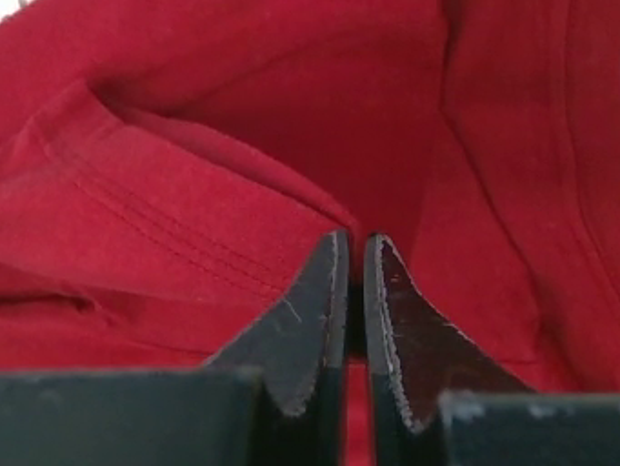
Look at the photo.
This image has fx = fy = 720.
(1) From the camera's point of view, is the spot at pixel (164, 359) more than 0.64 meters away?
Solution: No.
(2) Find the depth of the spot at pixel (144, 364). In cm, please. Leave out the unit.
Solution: 35.0
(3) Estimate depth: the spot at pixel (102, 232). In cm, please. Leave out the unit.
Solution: 28.3
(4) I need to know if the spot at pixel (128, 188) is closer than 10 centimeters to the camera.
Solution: No.
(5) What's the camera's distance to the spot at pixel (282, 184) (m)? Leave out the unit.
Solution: 0.251
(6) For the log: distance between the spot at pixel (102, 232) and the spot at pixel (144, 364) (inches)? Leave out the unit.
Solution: 3.6
